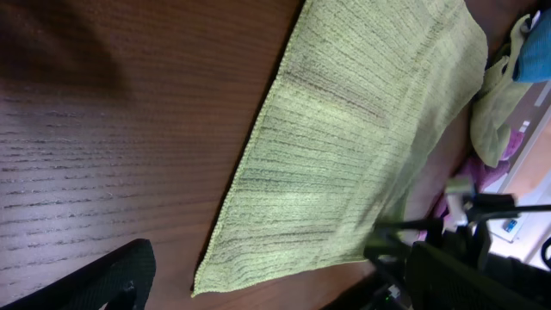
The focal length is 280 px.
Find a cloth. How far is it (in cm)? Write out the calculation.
Position in the image: (500, 95)
Opposite edges: (478, 154), (524, 39)
Apparent size = sqrt((524 - 478)^2 + (154 - 39)^2) = 124 px
Actual size: about 18.8 cm
Distance from the camera = focal length * actual size / apparent size = 280 * 18.8 / 124 = 42.5 cm
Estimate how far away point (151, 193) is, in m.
0.153
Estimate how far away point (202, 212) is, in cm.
18.3
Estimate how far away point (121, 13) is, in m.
0.109
